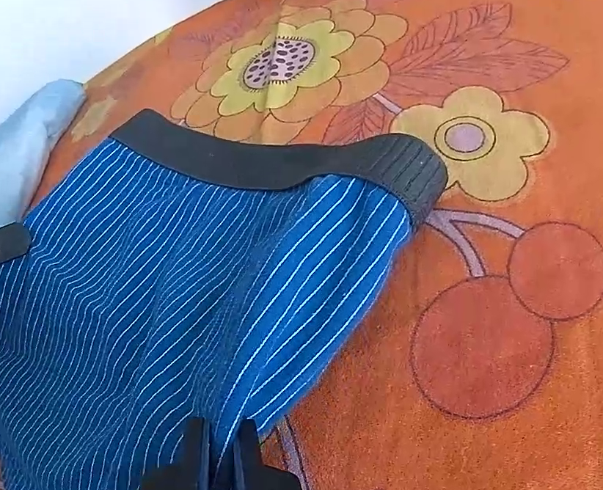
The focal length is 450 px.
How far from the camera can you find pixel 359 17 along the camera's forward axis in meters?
0.278

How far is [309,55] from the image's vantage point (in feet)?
0.896

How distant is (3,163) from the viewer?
0.381 m

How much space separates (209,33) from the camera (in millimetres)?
378

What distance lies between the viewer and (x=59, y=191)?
217 millimetres

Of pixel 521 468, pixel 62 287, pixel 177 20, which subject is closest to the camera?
pixel 521 468

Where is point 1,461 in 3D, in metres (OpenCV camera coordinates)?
(-0.148, 0.106, 0.170)

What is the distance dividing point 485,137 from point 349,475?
142mm

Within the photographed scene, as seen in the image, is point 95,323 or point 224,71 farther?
point 224,71

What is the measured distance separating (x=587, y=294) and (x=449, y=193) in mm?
67

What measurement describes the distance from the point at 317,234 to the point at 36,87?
20.99 inches

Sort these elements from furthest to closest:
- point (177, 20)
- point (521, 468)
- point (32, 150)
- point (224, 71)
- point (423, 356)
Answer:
point (177, 20), point (32, 150), point (224, 71), point (423, 356), point (521, 468)

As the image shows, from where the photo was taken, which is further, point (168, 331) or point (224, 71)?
point (224, 71)

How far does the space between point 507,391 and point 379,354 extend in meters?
0.045

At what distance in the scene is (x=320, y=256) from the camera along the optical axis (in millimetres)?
144

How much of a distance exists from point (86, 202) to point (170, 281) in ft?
0.248

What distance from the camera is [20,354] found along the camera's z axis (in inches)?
7.57

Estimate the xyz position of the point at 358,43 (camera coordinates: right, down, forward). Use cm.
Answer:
(3.9, -12.4, 25.9)

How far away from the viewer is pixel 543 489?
3.91 inches

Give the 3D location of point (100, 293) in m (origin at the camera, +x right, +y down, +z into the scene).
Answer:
(-0.092, 0.021, 0.193)

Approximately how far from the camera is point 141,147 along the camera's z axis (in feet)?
0.755

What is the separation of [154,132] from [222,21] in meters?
0.207

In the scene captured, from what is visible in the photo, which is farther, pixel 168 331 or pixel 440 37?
pixel 440 37
